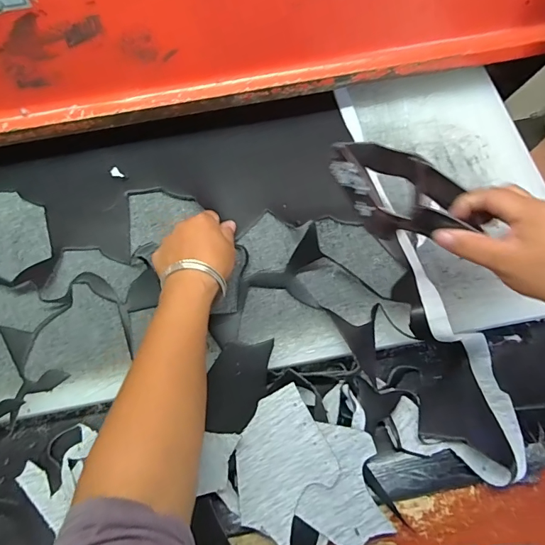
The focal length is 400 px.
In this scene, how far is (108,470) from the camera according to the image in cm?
29.0

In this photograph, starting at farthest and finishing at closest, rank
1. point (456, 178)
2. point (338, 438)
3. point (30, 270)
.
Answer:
point (456, 178), point (30, 270), point (338, 438)

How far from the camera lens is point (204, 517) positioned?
399 mm

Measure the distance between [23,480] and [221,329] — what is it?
0.25 m

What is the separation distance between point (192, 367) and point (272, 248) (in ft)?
0.62

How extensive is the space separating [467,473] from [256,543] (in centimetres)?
22.2

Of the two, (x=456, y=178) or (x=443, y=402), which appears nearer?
(x=443, y=402)

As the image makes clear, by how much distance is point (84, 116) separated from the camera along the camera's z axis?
1.512ft

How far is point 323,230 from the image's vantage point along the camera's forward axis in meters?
0.49

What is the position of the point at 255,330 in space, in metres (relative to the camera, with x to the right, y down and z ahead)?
(-0.020, 0.064, 0.454)

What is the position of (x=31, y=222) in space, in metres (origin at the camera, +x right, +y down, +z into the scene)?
(-0.304, -0.063, 0.488)

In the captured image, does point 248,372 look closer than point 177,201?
Yes

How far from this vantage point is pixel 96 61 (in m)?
0.42

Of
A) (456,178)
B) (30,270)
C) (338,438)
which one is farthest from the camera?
(456,178)

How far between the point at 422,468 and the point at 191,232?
0.34m

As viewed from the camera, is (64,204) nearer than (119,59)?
No

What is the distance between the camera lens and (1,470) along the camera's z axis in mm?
436

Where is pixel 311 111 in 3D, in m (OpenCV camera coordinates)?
(0.055, -0.231, 0.559)

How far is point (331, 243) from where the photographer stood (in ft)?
1.60

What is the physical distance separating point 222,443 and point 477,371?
11.69 inches

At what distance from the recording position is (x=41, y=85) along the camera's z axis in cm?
43.1

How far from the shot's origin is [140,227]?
49.1cm

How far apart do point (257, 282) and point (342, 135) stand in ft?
0.80
